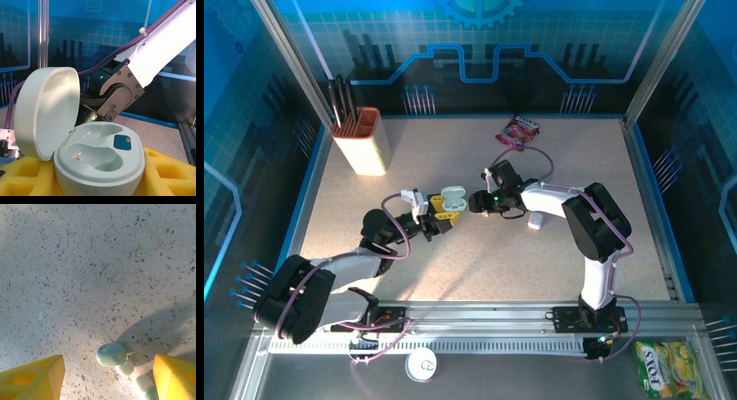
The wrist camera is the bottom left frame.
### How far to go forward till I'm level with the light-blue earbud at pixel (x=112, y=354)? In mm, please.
10 millimeters

